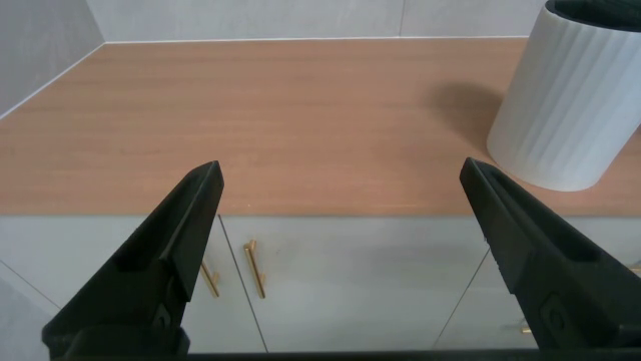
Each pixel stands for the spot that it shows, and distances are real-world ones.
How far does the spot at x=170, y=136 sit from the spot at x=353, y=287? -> 38.9 cm
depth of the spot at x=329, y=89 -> 61.4 cm
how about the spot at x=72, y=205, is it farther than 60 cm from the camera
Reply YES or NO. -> NO
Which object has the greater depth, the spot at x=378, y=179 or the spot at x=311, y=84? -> the spot at x=311, y=84
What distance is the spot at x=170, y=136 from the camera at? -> 51.2 cm
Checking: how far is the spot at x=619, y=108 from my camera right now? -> 33.1 cm
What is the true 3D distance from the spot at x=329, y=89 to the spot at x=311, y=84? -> 3.8 cm
